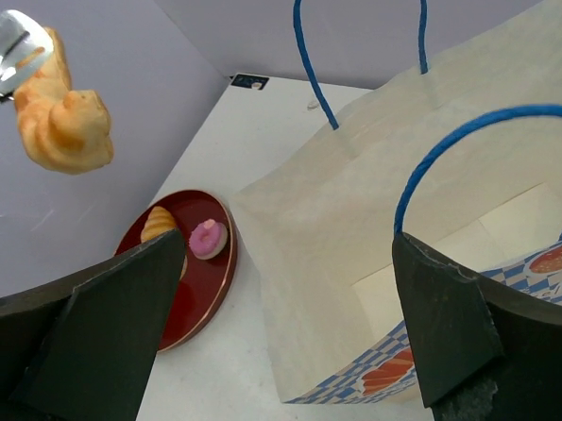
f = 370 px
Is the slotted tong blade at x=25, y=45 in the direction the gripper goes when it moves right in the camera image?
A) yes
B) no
B
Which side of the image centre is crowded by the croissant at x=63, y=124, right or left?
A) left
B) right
A
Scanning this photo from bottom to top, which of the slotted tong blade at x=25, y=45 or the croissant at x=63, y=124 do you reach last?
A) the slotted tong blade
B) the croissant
A
